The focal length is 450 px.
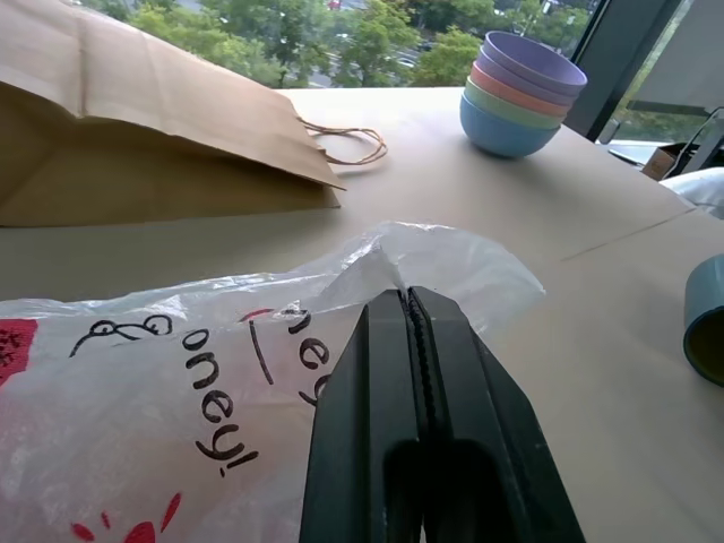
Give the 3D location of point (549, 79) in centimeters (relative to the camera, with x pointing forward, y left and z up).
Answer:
(45.9, -19.4, 20.2)

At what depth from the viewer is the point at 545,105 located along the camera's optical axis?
481 millimetres

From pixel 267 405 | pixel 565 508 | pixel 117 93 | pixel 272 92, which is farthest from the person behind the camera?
pixel 272 92

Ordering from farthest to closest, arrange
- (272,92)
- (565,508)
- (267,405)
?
(272,92)
(267,405)
(565,508)

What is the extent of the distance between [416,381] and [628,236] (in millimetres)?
499

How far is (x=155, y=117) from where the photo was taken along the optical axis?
305mm

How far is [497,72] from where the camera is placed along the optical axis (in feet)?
1.543

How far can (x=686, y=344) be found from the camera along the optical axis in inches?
13.47

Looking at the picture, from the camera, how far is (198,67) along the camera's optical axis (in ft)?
1.344

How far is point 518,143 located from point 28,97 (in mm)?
458

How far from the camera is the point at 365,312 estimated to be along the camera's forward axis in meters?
0.082

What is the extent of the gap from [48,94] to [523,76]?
0.417 m

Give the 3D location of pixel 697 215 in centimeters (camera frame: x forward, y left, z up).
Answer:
(56.2, -42.7, 7.6)

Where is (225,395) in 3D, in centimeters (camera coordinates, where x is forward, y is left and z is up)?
(10.7, 3.3, -2.9)

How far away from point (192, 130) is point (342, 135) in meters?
0.210

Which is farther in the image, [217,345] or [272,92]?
[272,92]

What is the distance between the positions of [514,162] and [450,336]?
0.524 m

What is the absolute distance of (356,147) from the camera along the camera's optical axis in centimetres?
48.2

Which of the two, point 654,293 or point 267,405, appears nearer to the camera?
point 267,405

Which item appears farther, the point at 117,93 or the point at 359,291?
the point at 117,93

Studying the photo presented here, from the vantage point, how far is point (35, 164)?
272 millimetres

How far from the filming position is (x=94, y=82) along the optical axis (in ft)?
0.978
